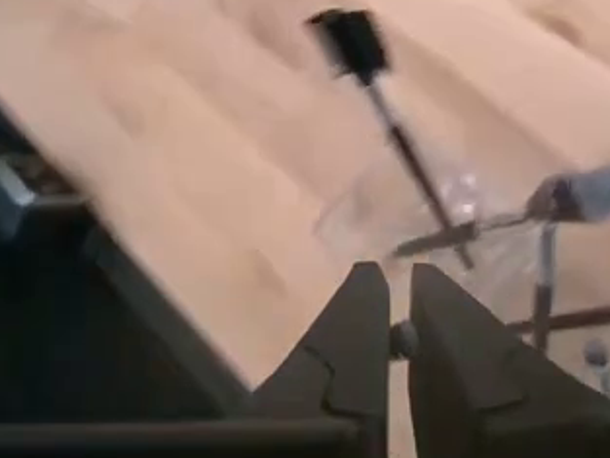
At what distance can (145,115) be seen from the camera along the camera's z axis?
39.9 cm

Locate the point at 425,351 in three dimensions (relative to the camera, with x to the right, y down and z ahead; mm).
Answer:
(16, 16, 83)

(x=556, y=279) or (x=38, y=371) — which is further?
(x=38, y=371)

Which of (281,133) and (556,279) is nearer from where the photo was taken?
(556,279)

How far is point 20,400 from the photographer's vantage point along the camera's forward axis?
0.509 metres

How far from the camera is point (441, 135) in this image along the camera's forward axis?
316 mm

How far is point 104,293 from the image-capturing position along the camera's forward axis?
42.4 cm

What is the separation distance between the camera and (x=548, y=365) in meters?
0.071

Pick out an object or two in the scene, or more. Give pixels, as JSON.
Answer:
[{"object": "clear holder", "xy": [416, 221]}]

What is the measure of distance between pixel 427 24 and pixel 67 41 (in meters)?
0.253

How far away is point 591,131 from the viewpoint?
28.5 centimetres

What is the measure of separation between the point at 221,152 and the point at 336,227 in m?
0.086

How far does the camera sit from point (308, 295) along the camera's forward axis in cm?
34.6

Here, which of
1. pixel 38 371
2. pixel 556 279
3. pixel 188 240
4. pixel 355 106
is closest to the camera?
pixel 556 279

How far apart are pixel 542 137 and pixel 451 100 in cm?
4.9

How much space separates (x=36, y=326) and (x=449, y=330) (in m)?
0.502

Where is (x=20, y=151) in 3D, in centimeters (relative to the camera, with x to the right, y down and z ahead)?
(-19.8, -5.5, 44.7)

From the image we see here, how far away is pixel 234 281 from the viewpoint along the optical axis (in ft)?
1.203
